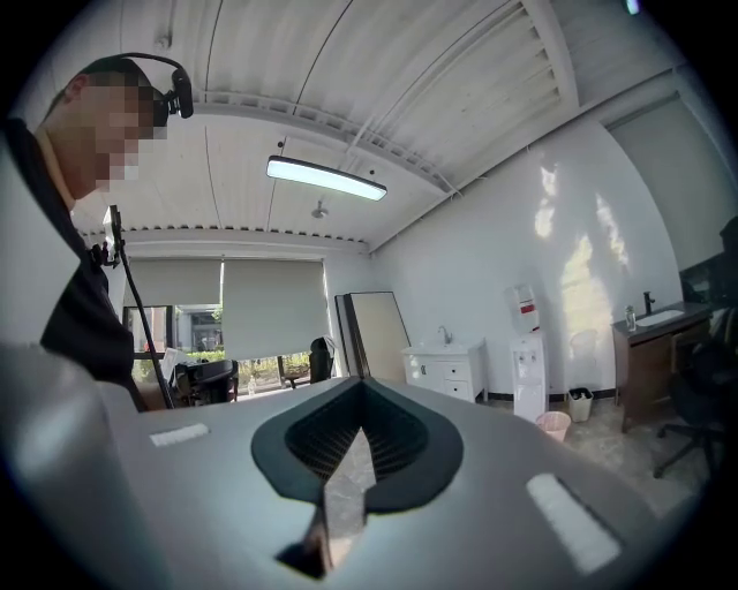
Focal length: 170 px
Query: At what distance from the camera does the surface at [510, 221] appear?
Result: 1.57 meters
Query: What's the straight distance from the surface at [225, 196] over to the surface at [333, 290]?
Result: 2.21 meters
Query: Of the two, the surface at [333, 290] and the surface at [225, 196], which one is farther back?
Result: the surface at [333, 290]
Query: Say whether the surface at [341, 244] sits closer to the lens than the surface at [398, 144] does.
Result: no
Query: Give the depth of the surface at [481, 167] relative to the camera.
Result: 1.61 meters
